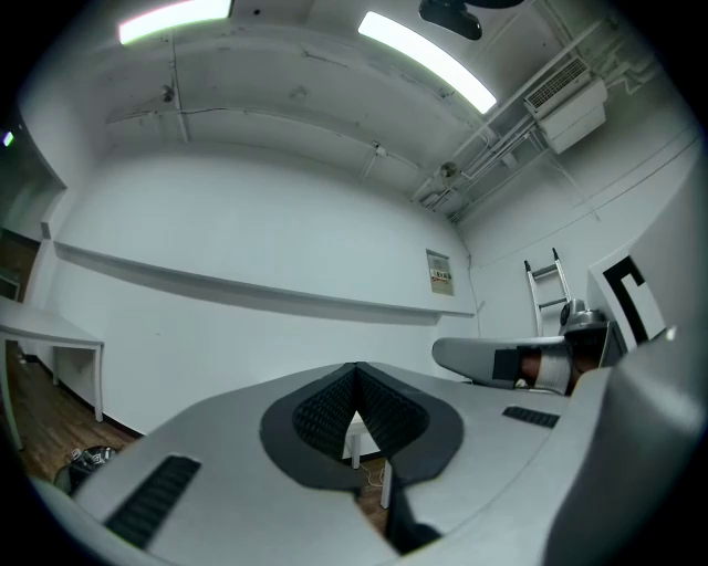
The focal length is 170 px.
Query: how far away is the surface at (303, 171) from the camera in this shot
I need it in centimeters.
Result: Its depth is about 170.7 cm.
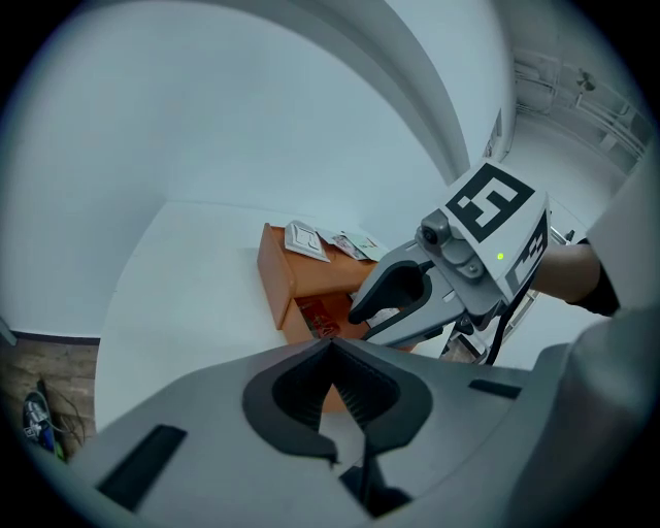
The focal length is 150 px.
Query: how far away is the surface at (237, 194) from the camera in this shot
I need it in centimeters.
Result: Its depth is about 42.3 cm.
